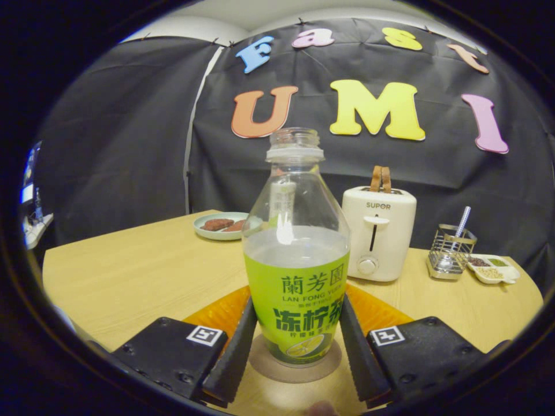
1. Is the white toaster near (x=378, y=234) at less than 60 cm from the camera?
Yes.
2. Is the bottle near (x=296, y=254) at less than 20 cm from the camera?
Yes.
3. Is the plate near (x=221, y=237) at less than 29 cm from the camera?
No.
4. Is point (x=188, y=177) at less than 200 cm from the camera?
Yes.
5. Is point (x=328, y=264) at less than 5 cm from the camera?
No.
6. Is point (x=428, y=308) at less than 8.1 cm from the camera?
No.
